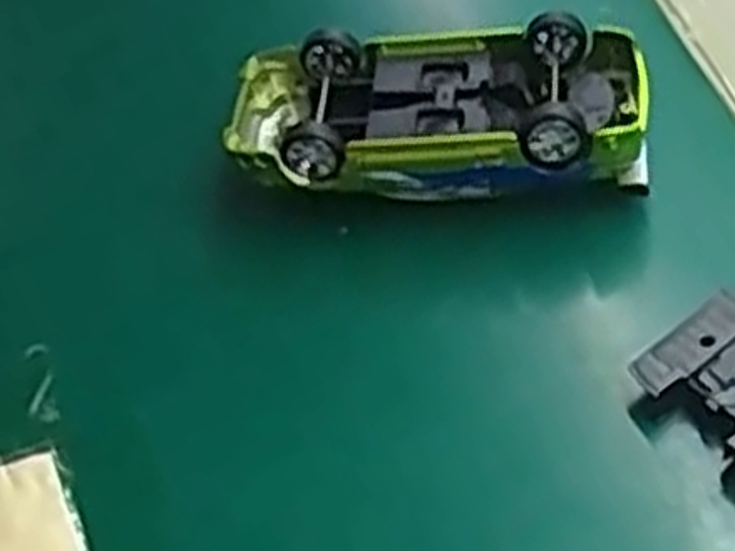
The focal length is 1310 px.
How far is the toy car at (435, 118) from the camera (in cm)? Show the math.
Opposite edges: (223, 129), (651, 108)
Real span ≈ 14.0 cm
Apparent span = √((651 - 223)² + (129 - 108)²) = 429 px
Distance from the camera = focal length · real span / apparent span = 1310 · 14.0 / 429 = 42.8 cm
